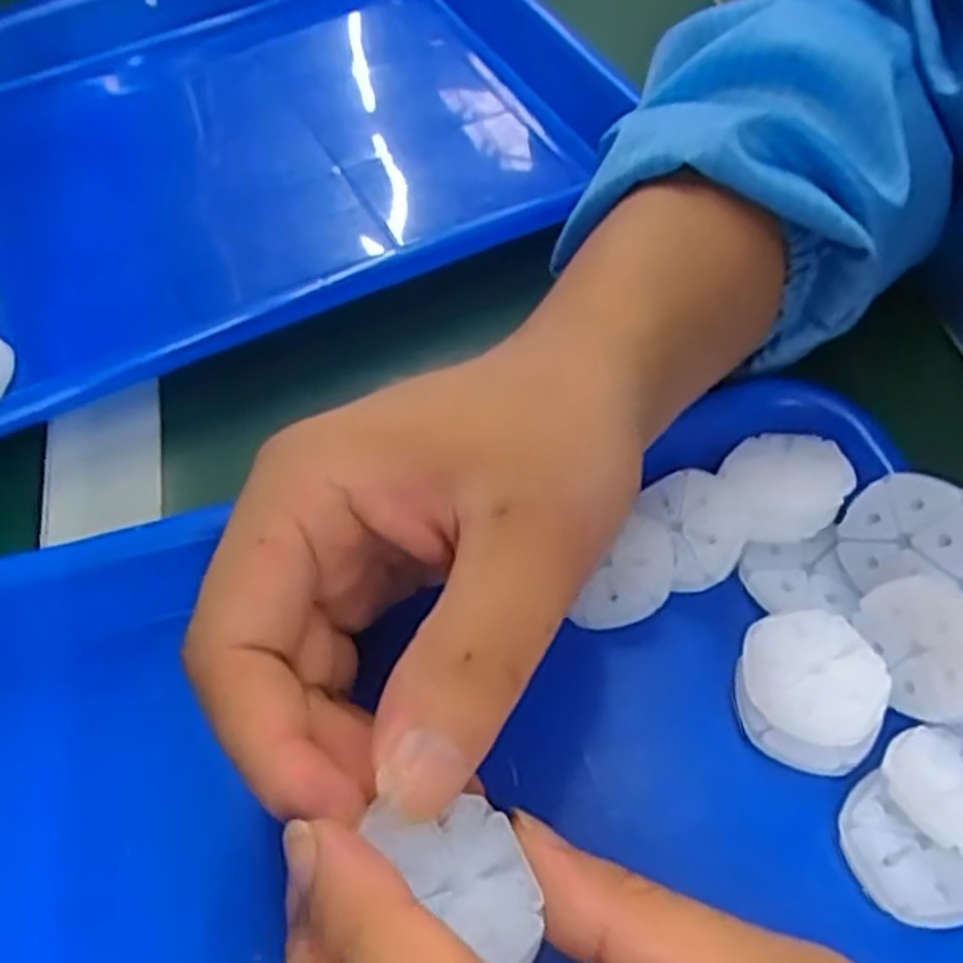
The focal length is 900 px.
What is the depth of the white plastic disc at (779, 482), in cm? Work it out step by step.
Edges: (717, 478), (857, 478)
Real size ~ 4.3 cm
Size in pixels = 857 - 717 = 140 px
Depth = focal length * real size / size in pixels = 900 * 4.3 / 140 = 27.6 cm
